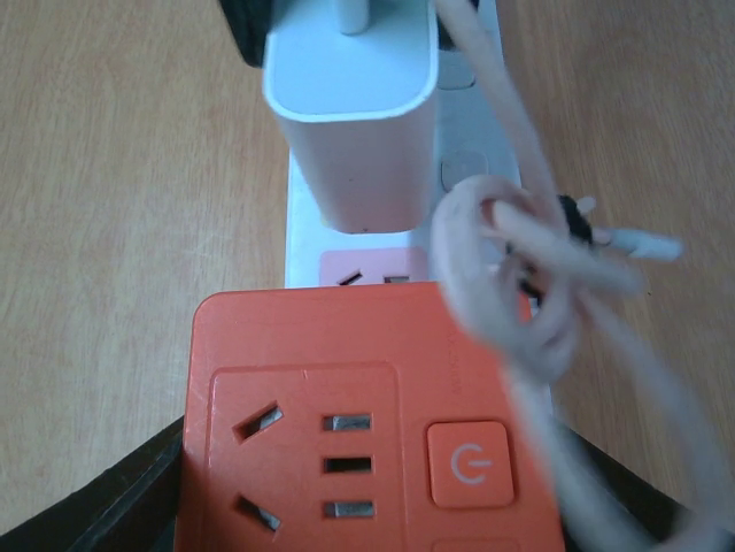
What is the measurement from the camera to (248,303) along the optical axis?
7.9 cm

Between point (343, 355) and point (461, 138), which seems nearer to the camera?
point (343, 355)

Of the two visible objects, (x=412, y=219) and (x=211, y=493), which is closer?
(x=211, y=493)

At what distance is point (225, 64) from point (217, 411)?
186mm

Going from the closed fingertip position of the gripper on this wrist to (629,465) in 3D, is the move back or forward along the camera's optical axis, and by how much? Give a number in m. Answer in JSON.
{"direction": "forward", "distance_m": 0.050}

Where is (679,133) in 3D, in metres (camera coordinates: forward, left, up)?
(0.180, -0.127, 0.056)

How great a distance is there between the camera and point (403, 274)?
139 millimetres

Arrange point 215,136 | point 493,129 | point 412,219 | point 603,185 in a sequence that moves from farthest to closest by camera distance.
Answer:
point 215,136, point 603,185, point 493,129, point 412,219

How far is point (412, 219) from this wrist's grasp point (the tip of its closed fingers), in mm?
48

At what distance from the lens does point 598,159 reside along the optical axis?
0.589 feet

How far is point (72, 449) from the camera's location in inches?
6.36

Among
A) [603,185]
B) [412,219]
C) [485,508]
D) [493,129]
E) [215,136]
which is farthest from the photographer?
[215,136]

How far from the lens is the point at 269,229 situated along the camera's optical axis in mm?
182

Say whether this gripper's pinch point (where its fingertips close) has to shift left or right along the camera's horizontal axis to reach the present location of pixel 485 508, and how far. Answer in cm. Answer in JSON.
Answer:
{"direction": "right", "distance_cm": 1.7}

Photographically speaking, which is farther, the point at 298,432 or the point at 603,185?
the point at 603,185

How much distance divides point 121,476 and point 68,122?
20.2 cm

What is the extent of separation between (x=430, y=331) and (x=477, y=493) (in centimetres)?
2.5

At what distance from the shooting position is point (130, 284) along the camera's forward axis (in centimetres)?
17.9

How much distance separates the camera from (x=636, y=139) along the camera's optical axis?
0.593 feet

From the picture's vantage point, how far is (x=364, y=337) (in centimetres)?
7.5

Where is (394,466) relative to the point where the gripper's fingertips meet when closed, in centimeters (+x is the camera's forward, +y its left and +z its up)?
(-2.7, -0.4, 0.4)

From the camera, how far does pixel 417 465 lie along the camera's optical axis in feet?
0.225

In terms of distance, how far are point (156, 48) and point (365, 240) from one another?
0.157 meters

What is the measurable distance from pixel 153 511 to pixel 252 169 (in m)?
0.149

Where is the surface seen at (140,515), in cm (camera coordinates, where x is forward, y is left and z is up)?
(6.1, 3.1, -3.3)

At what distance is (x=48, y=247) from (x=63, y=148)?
0.048 metres

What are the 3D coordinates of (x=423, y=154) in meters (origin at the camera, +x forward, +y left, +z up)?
(0.080, -0.010, 0.021)
